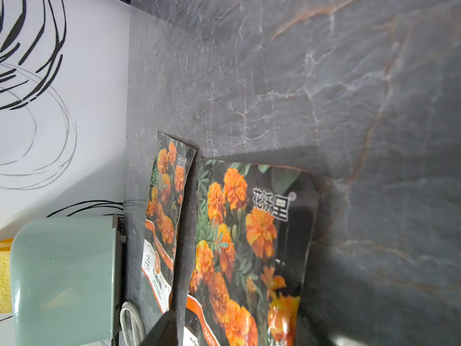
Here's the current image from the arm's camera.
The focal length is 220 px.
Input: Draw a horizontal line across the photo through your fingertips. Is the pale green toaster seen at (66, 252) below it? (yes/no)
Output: no
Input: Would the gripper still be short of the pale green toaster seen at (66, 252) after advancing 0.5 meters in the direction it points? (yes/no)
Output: no
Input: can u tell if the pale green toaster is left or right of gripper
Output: left
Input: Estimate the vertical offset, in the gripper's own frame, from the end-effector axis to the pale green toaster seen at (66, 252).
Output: down: 0.160 meters
